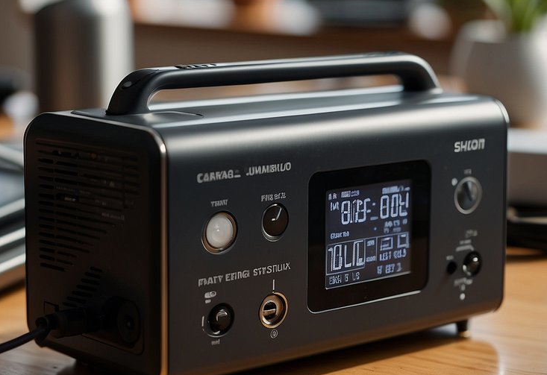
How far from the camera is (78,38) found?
1.27 meters

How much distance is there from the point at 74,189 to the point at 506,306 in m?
0.39

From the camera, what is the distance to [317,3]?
9.09ft

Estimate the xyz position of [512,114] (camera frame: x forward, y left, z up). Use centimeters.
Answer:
(158, -39, 12)

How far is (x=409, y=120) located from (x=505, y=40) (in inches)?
38.1

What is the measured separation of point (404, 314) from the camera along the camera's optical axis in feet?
2.20

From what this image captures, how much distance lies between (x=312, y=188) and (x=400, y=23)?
219 centimetres

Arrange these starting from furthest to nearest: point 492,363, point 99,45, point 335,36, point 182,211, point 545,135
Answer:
1. point 335,36
2. point 99,45
3. point 545,135
4. point 492,363
5. point 182,211

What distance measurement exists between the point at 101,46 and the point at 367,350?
735 millimetres

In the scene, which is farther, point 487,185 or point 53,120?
point 487,185

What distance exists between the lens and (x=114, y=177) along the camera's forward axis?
560 millimetres

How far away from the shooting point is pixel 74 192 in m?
0.59

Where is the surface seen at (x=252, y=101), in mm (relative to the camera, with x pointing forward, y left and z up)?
(652, 14, 58)

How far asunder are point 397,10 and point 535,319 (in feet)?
6.74

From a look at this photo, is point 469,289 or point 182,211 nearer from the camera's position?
point 182,211

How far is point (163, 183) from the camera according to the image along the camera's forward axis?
541 mm

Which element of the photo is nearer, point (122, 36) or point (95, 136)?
point (95, 136)

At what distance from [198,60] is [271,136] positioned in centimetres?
247

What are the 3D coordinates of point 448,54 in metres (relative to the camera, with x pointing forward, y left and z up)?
(2.60, -0.46, 0.36)

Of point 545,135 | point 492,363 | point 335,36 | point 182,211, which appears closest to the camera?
point 182,211

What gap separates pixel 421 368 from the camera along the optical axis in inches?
25.8

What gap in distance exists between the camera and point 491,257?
2.33 feet

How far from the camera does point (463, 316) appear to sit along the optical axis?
2.31ft
